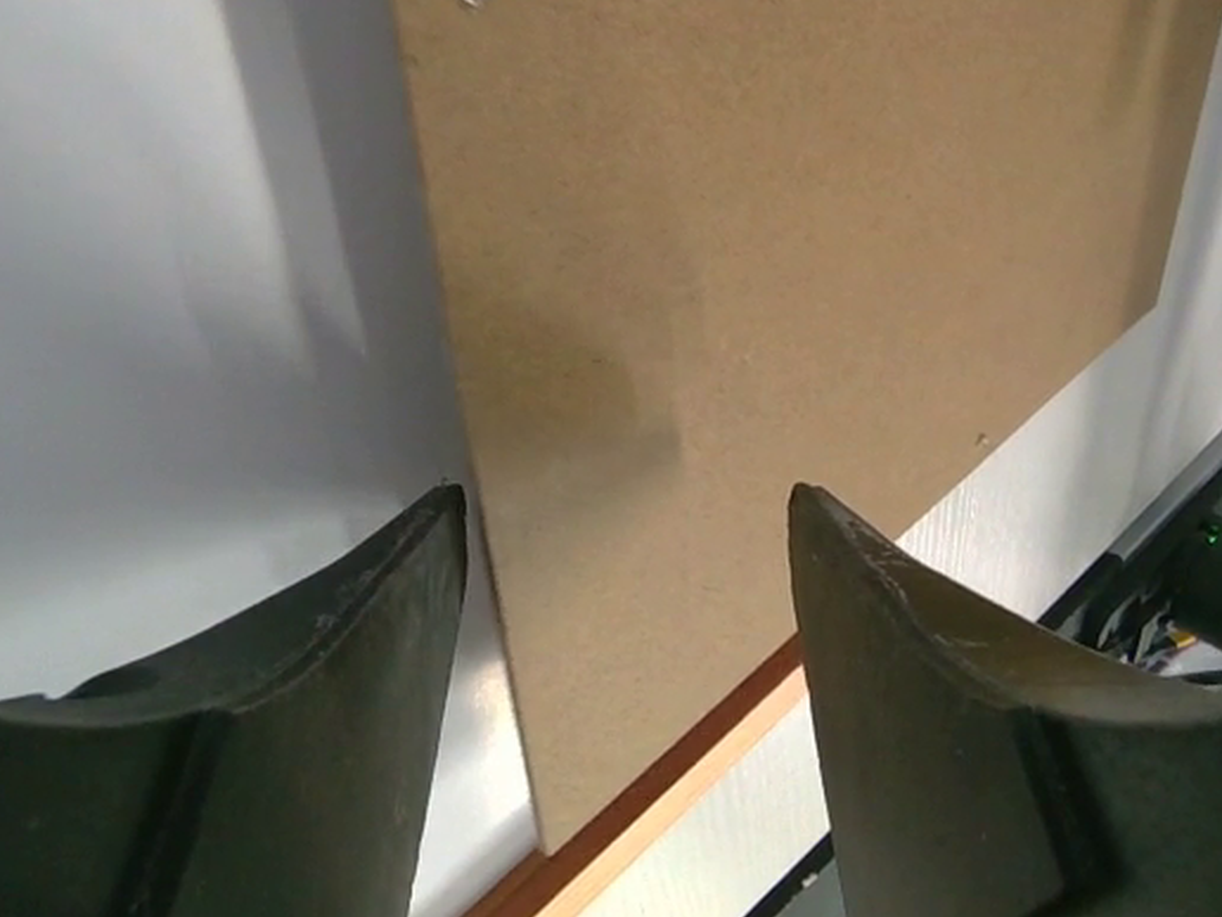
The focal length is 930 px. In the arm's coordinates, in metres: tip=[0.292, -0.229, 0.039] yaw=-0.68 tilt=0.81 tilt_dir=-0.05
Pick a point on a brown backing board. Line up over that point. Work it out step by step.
Brown backing board: at (806, 131)
Where the gripper would land: (560, 461)
Offset right in the picture ≈ 0.060 m
Offset up in the picture ≈ 0.050 m
Picture right, in the arm's axes = (cos(yaw), sin(yaw)) = (cos(-0.68), sin(-0.68)) = (0.778, -0.629)
Picture up, in the arm's axes = (-sin(yaw), cos(yaw)) = (0.629, 0.778)
Move = offset right · picture right + offset up · picture up = 0.060 · (0.778, -0.629) + 0.050 · (0.629, 0.778) = (0.078, 0.001) m
Goal = tip + move = (0.292, -0.229) + (0.078, 0.001) = (0.370, -0.228) m
Distance to move = √(0.078² + 0.001²) = 0.078 m
Lined up already (within 0.02 m)? 0.078 ≥ 0.02, so no
